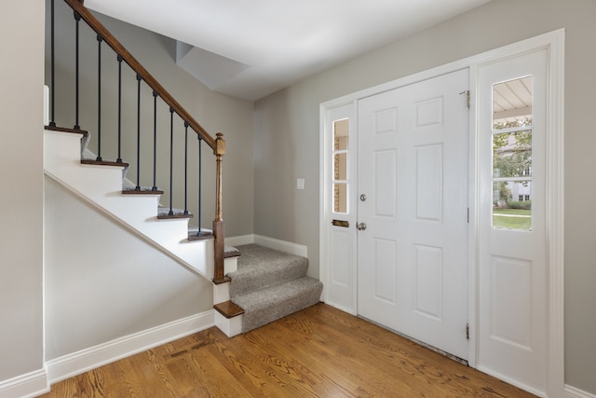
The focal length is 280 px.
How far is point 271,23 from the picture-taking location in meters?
2.08

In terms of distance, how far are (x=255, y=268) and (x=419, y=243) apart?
1.52 meters

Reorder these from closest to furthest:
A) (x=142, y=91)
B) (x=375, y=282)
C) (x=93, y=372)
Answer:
(x=93, y=372)
(x=375, y=282)
(x=142, y=91)

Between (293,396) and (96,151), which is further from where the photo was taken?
(96,151)

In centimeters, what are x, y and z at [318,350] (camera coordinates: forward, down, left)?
(210, 116, -16)

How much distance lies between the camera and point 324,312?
274cm

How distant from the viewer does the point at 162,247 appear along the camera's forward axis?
2.13 meters

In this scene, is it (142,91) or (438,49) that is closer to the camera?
(438,49)

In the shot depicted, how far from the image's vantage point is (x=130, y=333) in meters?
2.04

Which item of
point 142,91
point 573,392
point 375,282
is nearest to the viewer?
point 573,392

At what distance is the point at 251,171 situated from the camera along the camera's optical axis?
3.94 m

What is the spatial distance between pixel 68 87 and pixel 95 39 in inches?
23.5

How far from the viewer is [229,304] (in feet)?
8.00

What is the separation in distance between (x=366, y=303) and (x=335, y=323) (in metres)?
0.34

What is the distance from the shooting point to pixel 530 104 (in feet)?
5.56

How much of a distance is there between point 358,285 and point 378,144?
134cm

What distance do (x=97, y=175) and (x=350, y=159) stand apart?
6.75ft

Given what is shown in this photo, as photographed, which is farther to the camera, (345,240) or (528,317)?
(345,240)

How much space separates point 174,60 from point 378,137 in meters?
2.61

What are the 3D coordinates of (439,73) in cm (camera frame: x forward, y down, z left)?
(206, -94, -106)

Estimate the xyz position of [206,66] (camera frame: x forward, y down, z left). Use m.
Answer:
(3.14, -1.51, 1.05)

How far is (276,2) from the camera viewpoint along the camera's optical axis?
185 cm

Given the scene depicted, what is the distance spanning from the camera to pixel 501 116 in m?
1.80
